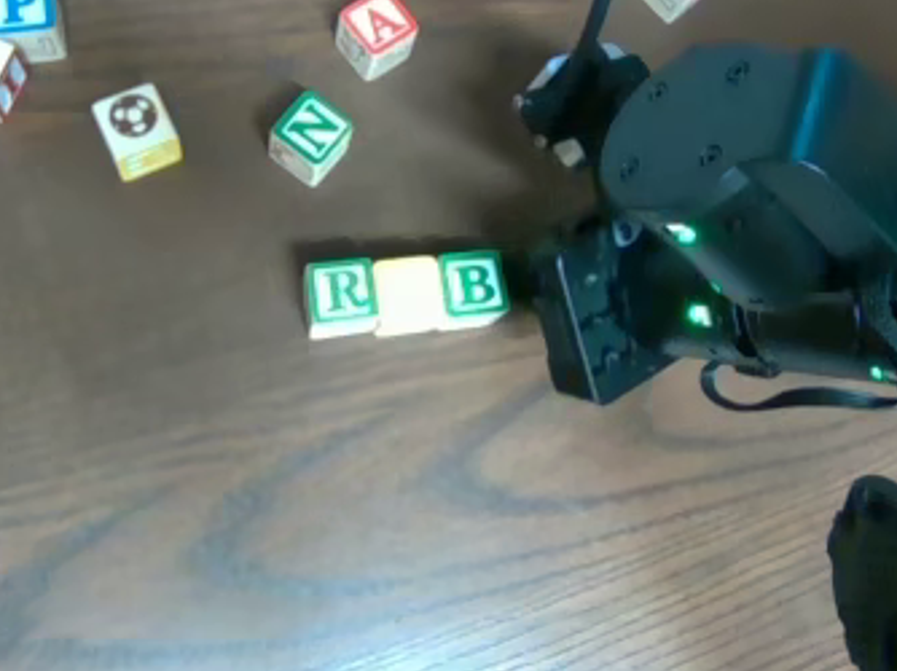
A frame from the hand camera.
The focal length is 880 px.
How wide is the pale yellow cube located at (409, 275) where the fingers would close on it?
That'd be about 31mm.
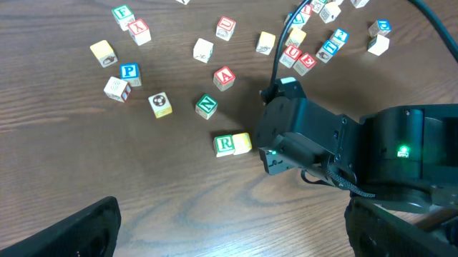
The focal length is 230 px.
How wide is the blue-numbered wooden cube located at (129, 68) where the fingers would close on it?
That'd be about 32mm.
